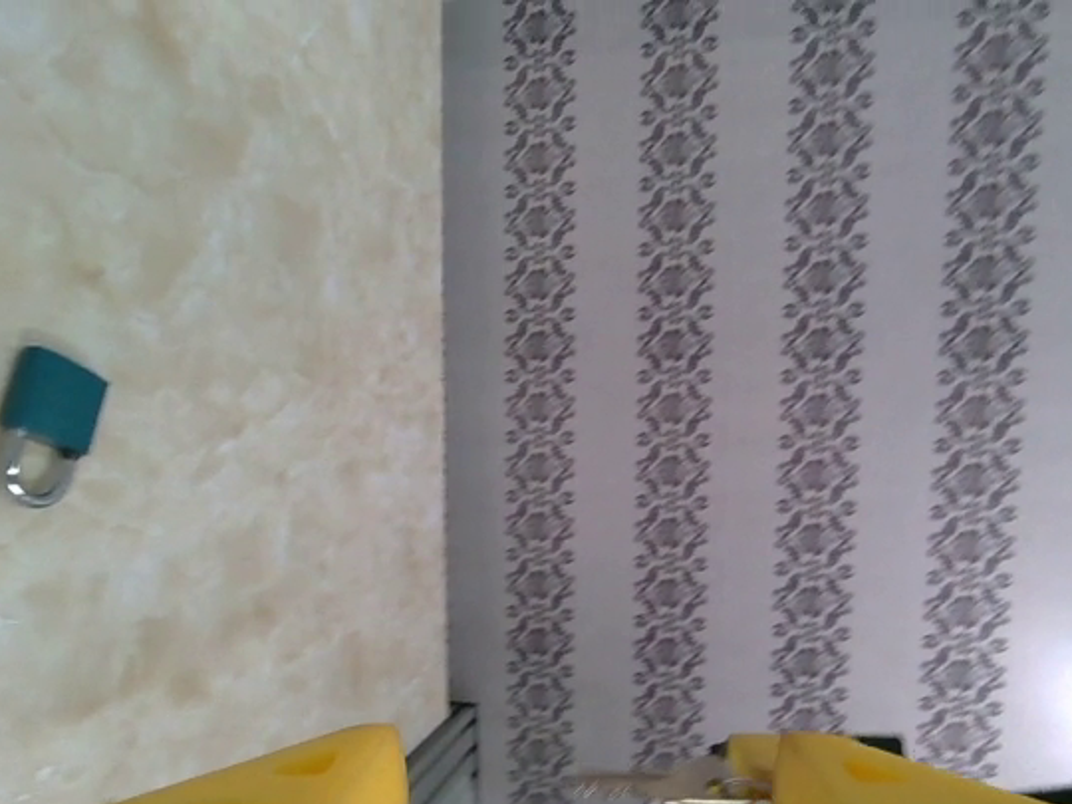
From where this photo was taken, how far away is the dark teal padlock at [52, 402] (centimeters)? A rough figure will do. 32 cm
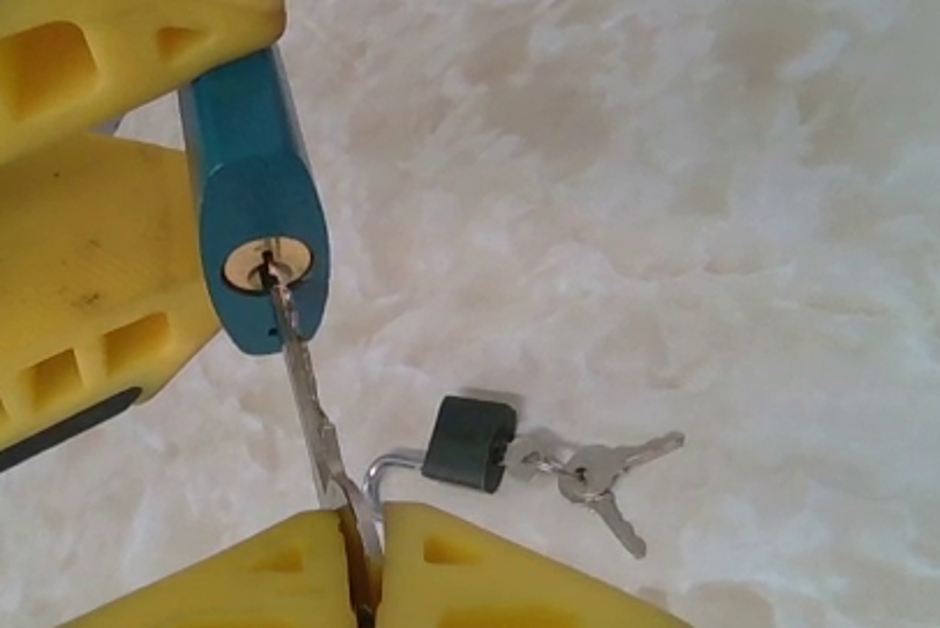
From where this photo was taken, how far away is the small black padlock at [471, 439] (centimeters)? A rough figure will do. 33 cm
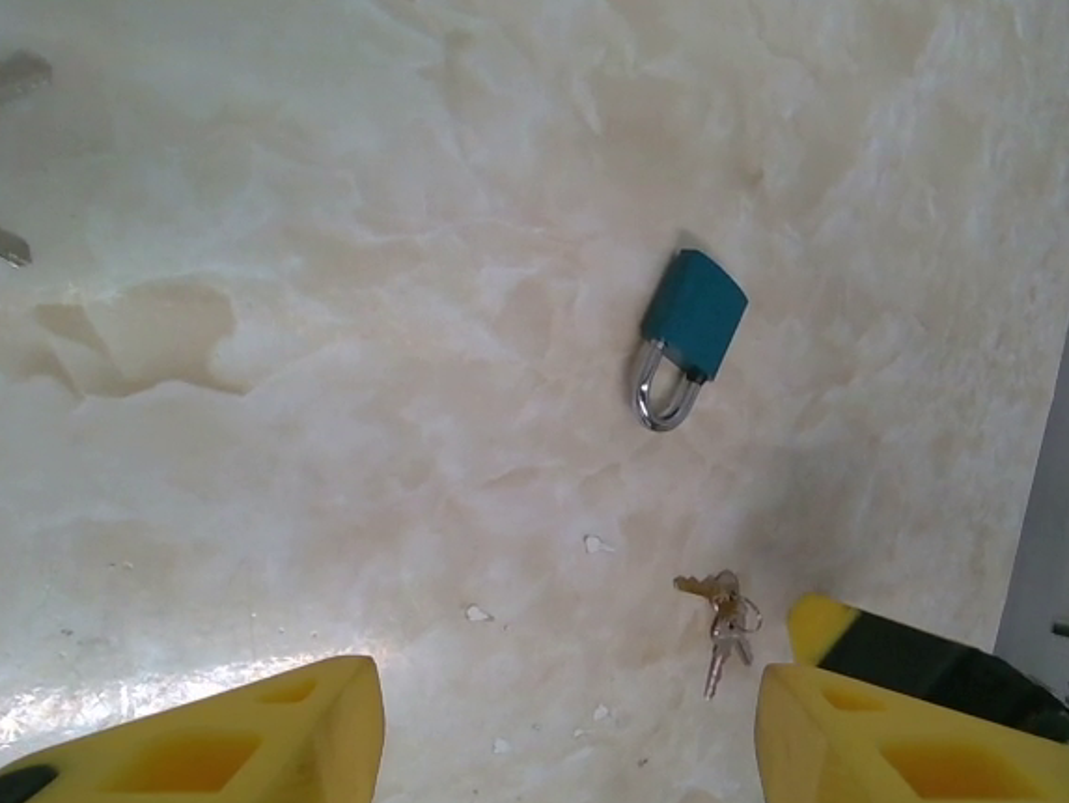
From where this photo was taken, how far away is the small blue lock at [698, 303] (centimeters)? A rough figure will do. 26 cm
